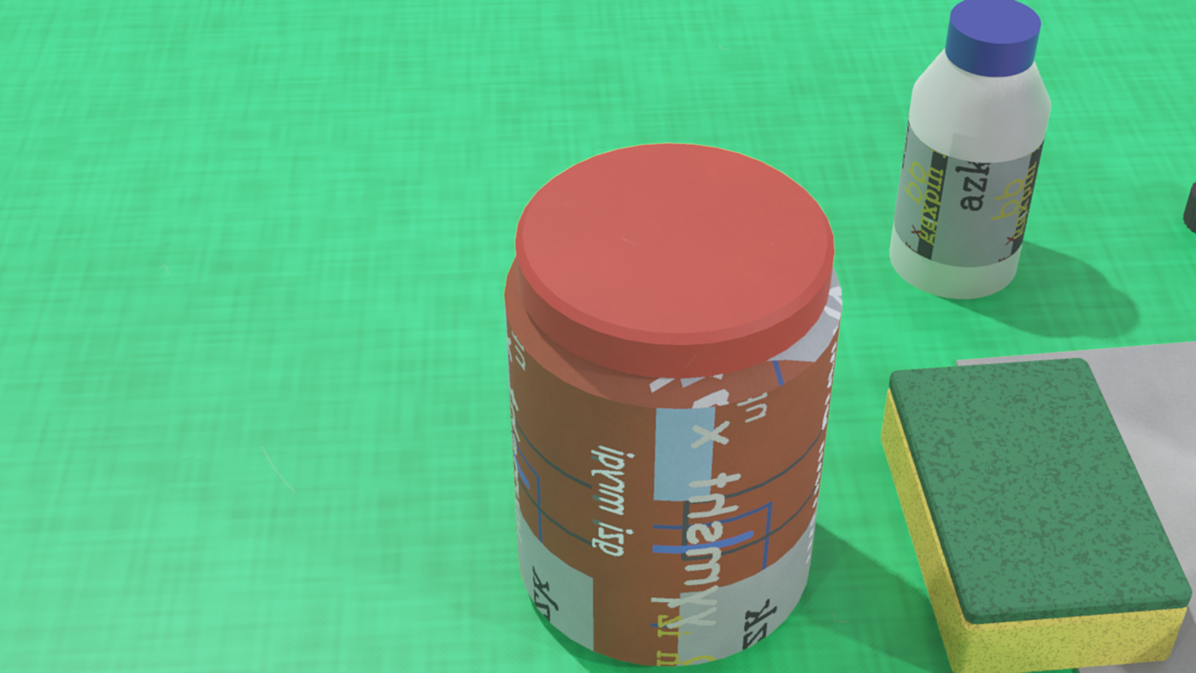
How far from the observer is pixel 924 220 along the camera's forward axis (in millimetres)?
595

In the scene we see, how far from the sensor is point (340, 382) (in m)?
0.579

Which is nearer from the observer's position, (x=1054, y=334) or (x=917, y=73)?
(x=1054, y=334)

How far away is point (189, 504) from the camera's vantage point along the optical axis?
537 millimetres

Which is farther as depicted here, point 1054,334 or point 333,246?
point 333,246

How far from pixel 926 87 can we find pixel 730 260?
0.597ft

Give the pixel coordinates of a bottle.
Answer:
[971,154]

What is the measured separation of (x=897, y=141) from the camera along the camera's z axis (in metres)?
0.683

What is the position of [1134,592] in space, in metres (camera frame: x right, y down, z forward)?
(0.149, 0.071, 0.468)

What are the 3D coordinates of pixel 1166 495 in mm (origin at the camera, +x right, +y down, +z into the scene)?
(181, 51, 536)

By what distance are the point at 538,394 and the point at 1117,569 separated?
17.4 centimetres

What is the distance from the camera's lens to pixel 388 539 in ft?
1.725

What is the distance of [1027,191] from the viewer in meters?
0.587

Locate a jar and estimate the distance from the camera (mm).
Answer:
(669, 398), 413 mm

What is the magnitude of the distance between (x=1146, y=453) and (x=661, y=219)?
0.210 meters

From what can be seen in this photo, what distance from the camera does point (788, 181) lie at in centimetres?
44.8

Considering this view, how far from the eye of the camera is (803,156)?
2.216 ft

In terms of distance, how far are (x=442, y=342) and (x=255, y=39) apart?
0.726ft

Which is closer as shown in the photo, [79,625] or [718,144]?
[79,625]
